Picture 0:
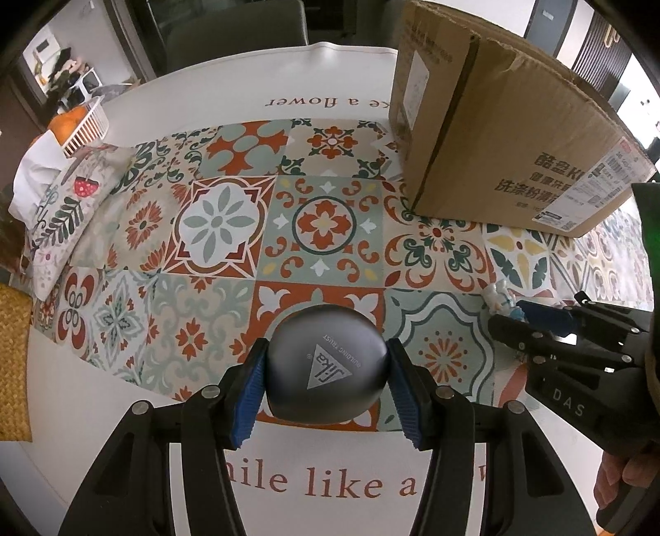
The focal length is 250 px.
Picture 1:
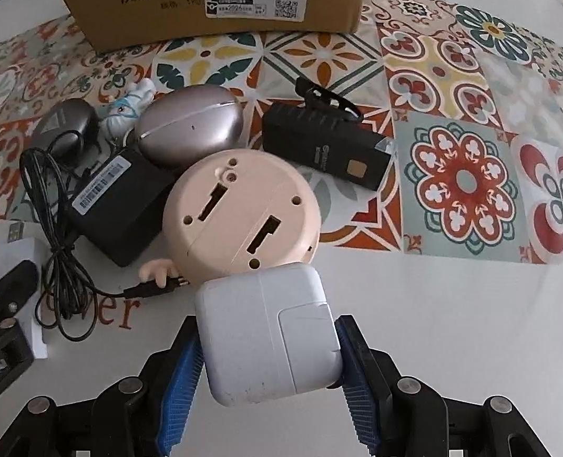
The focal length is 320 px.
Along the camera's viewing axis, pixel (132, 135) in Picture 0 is 273 millimeters out.
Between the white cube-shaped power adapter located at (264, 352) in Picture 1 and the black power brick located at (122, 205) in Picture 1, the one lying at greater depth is the black power brick.
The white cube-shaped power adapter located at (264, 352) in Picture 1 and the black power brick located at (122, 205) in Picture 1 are 104 millimeters apart.
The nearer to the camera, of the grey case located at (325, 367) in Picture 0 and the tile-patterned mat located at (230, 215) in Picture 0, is the grey case.
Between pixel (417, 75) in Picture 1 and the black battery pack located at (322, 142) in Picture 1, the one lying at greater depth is pixel (417, 75) in Picture 1.
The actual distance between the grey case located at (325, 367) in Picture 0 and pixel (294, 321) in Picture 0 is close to 24 millimeters.
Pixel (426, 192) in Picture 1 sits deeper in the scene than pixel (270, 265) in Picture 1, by 47 millimeters.
